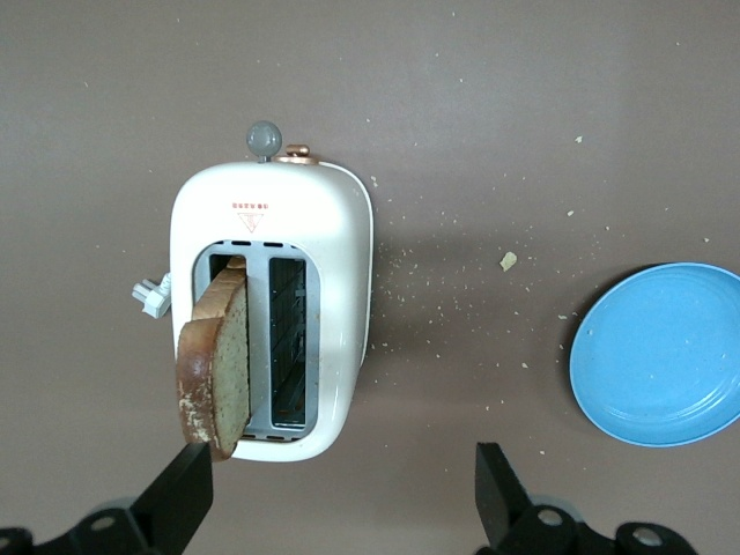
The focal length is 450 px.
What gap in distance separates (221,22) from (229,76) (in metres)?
0.047

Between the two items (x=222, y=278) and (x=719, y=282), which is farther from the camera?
(x=719, y=282)

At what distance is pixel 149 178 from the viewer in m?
0.452

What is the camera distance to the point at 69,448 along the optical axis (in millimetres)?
537

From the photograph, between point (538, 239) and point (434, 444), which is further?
point (434, 444)

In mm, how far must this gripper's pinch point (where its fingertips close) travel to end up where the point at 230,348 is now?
139

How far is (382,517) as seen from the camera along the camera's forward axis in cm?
53.5

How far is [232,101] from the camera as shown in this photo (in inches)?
16.90

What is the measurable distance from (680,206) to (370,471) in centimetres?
43.0

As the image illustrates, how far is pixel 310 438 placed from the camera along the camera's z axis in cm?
32.9

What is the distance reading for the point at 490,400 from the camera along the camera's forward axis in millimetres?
490

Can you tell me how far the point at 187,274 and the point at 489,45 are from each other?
32.9cm

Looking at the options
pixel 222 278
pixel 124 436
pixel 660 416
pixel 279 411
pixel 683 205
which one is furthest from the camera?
pixel 124 436

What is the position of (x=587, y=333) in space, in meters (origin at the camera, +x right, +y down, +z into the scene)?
(0.219, 0.052, 0.457)

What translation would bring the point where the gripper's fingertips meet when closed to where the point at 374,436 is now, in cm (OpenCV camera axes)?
(1.0, 11.3, 34.5)

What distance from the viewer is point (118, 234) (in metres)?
0.468

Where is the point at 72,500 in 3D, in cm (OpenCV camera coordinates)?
(-37.7, 27.2, 55.6)

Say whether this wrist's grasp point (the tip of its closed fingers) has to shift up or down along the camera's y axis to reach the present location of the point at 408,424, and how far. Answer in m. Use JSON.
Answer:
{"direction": "down", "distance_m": 0.098}

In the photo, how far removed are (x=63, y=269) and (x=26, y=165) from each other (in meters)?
0.111

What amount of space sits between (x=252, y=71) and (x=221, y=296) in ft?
0.837

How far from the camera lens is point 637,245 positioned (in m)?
0.441

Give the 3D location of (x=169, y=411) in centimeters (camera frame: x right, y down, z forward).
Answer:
(-23.7, 14.9, 51.7)

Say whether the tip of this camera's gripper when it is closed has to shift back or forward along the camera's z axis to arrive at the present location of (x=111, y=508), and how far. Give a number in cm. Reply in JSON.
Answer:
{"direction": "back", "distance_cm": 5.4}

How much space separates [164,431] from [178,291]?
29.4cm

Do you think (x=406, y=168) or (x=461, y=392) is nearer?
(x=406, y=168)

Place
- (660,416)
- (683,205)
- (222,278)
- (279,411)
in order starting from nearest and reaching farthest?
(222,278) < (279,411) < (683,205) < (660,416)

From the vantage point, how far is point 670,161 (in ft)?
1.379
